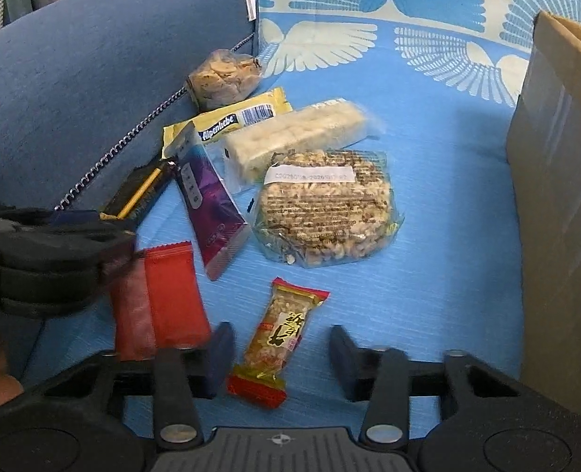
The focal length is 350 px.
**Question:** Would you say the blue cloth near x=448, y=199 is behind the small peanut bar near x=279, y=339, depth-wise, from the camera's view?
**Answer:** yes

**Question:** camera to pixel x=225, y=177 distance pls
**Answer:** 23.6 centimeters from the camera.

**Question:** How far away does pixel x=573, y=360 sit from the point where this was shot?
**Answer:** 9.8 centimeters from the camera.

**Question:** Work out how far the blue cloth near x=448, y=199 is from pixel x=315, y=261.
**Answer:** Straight line: 11.1 centimeters.

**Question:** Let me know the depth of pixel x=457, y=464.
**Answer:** I'd estimate 4.4 centimeters.

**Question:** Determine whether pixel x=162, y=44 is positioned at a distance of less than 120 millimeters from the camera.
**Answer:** no

